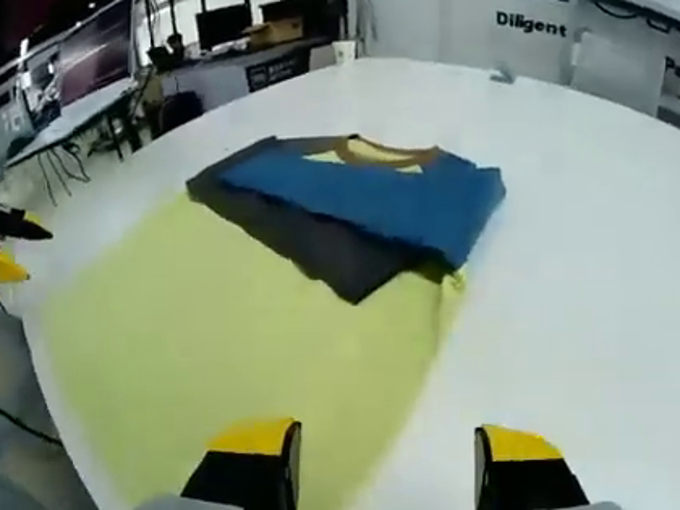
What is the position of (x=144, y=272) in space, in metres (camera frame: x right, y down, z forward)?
(-0.189, 0.015, 0.292)

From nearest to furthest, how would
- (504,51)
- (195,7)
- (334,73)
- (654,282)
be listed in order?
1. (654,282)
2. (334,73)
3. (504,51)
4. (195,7)

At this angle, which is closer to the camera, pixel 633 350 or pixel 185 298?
pixel 633 350

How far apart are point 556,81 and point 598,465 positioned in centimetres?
271.7

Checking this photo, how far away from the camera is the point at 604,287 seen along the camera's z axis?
0.21m

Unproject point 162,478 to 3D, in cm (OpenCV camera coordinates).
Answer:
(-10.8, 12.7, 14.8)

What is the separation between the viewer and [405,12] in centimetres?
206.0

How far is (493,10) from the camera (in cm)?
188.9

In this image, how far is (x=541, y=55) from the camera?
6.195 ft

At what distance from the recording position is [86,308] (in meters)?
0.27

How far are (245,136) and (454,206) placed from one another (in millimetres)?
391

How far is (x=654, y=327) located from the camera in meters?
0.17

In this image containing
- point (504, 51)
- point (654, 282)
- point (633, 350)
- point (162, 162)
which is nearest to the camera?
point (633, 350)

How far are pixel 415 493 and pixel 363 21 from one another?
2.82 m

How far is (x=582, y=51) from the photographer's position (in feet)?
3.79

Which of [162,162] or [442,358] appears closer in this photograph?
[442,358]

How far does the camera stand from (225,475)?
0.233 ft

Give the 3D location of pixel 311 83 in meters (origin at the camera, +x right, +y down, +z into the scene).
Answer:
(-0.082, -0.442, 0.803)

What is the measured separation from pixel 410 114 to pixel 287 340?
1.505 feet

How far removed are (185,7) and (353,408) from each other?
586.9 cm

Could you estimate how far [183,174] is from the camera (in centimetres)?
45.8

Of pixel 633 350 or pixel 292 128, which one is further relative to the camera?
pixel 292 128

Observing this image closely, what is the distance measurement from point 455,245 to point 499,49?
8.658ft
